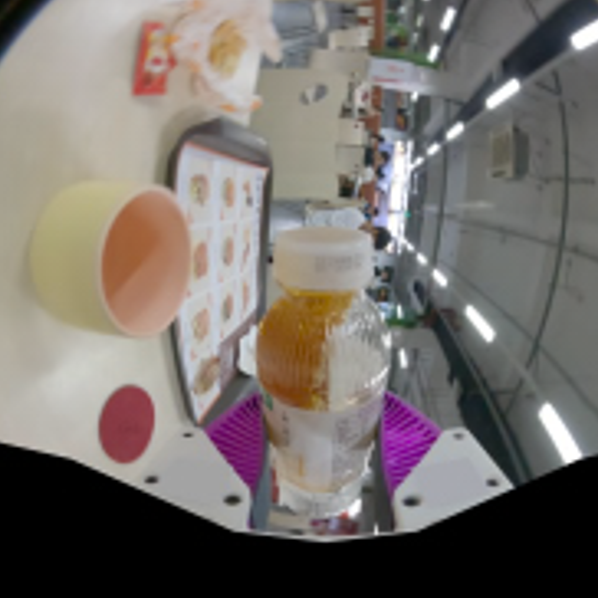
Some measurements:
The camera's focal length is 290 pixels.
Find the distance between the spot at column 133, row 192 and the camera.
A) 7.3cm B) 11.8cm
B
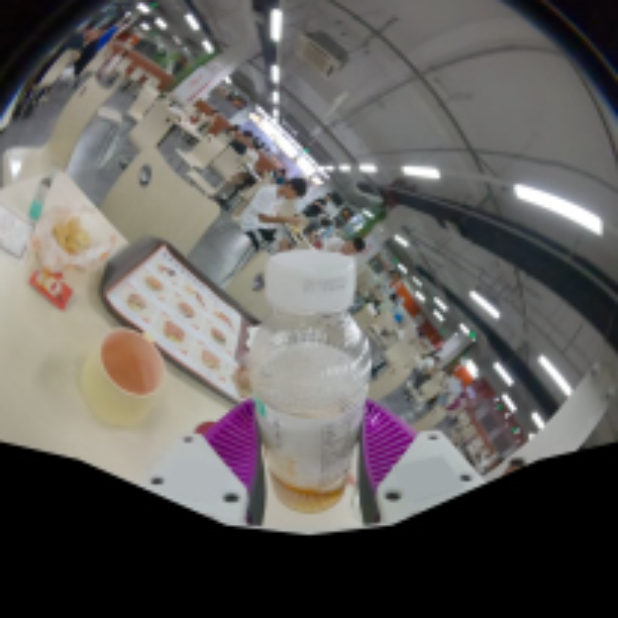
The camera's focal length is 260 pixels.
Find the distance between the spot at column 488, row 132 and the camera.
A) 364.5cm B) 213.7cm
B
